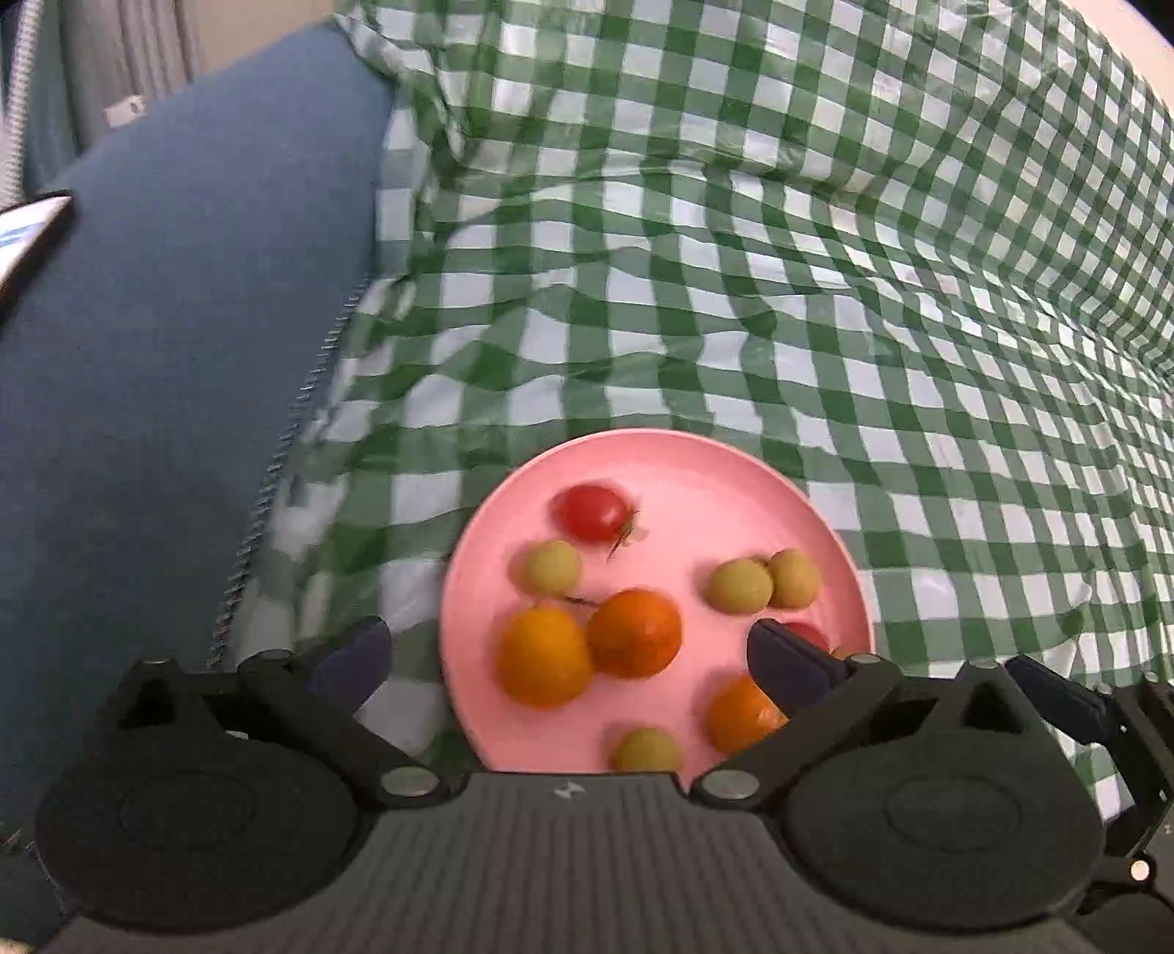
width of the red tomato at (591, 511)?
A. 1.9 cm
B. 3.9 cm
B
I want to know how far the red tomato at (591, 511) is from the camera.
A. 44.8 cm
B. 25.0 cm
B
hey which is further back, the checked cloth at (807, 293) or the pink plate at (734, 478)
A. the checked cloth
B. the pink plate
A
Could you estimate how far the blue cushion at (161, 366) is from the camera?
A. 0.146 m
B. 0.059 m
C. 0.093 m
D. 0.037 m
A
